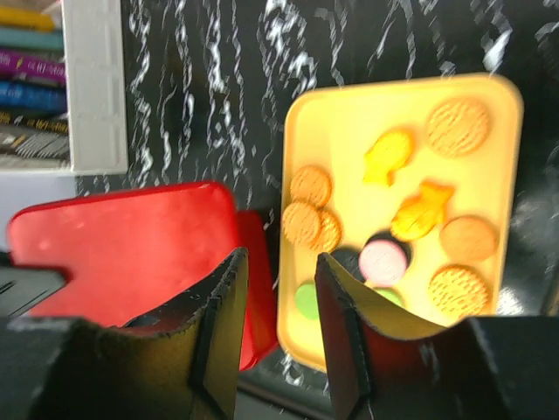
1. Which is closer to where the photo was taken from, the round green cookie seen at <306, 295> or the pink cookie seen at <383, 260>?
the pink cookie
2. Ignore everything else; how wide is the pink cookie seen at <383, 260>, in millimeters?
46 millimeters
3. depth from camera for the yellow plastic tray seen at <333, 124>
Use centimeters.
36 centimeters
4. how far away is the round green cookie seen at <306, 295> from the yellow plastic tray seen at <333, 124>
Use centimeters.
19 centimeters
